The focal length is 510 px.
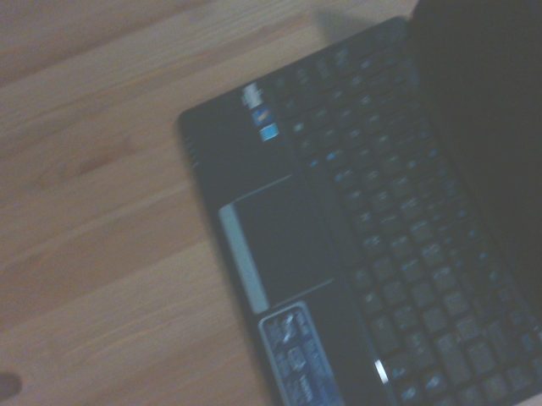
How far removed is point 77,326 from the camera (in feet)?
1.270

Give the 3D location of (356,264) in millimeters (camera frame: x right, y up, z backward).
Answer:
(65, -41, -375)

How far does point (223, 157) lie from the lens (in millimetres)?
410

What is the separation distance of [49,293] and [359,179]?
25.3 centimetres

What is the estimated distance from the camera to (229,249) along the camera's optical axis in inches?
15.42

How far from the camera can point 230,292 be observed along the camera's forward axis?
1.274 feet

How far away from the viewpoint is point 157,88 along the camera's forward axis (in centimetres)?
44.2

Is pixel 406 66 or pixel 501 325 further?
pixel 406 66

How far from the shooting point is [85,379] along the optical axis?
0.376m

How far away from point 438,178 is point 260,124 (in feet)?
0.473

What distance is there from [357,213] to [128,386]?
0.689 feet

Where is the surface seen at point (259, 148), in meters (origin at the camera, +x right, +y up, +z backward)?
(-0.007, 0.049, -0.408)

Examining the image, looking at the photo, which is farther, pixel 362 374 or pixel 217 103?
pixel 217 103

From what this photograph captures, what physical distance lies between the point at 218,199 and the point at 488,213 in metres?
0.202

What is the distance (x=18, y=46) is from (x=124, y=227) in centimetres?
20.1

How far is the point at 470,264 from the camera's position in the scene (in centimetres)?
36.8

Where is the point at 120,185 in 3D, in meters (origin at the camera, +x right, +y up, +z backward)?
(-0.120, 0.019, -0.418)

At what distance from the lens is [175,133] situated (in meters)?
0.429

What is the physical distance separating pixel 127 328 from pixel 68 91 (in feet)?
0.693

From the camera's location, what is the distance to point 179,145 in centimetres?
42.5

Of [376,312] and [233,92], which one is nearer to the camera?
[376,312]
